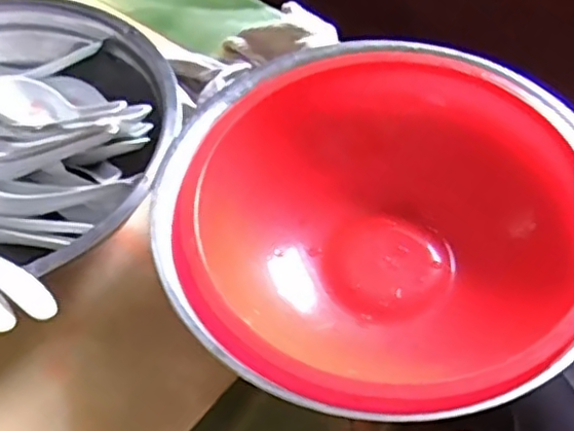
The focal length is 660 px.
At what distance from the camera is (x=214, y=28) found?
2.019ft

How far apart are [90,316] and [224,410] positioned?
11.4cm

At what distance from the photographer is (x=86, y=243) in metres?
0.409

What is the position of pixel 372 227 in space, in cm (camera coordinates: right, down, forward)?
(6.1, 1.0, 46.4)

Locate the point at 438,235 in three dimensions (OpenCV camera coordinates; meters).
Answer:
(0.107, 0.014, 0.451)

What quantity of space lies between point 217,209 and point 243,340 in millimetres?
119

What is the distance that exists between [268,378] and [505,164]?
21.8cm

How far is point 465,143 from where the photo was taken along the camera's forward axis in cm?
44.3

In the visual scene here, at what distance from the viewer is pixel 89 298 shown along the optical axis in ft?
1.479

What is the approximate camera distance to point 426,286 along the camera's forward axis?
1.421 feet

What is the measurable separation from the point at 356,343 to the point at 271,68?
0.655 ft

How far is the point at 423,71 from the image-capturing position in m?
0.453

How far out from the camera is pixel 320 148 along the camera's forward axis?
454 mm

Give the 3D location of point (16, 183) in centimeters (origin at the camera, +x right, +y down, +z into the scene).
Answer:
(-17.6, -1.9, 46.4)

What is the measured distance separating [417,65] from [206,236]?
18.3cm

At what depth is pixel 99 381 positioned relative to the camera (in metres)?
0.415

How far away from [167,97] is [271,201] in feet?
0.326

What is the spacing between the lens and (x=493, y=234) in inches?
16.88
